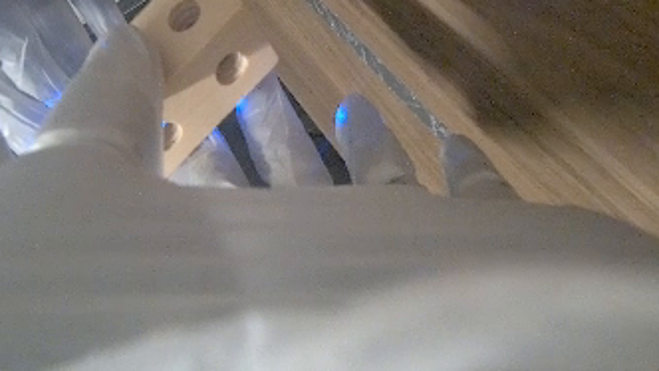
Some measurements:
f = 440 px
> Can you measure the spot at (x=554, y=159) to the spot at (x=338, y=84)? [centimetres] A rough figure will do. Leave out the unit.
22
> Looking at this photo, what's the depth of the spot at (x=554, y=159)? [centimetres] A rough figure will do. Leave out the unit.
18
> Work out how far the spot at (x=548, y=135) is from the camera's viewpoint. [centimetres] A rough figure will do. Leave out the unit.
17
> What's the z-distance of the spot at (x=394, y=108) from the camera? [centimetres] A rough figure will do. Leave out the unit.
29
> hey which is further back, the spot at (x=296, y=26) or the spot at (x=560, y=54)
spot at (x=296, y=26)
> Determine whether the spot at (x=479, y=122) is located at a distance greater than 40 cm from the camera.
No.
